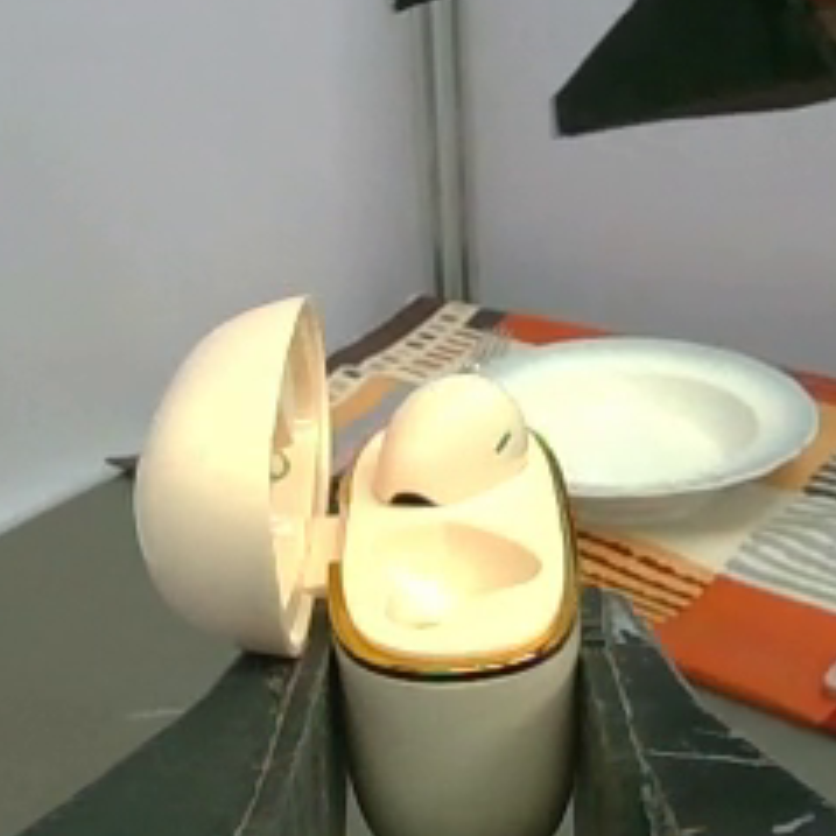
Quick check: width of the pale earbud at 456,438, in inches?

0.6 inches

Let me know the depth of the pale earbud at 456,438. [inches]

5.4 inches

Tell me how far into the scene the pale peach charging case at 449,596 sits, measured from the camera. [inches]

4.7 inches

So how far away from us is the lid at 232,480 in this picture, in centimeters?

11.2 centimeters

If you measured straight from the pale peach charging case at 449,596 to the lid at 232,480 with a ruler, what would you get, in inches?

0.9 inches

